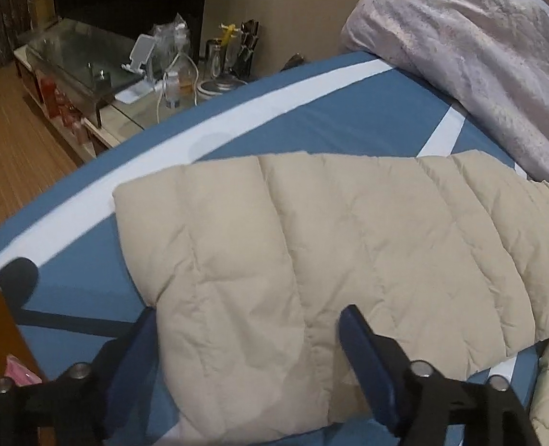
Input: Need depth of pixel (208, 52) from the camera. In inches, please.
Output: 26.5
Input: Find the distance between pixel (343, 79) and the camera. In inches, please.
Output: 11.8
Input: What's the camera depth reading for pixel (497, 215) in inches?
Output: 7.4
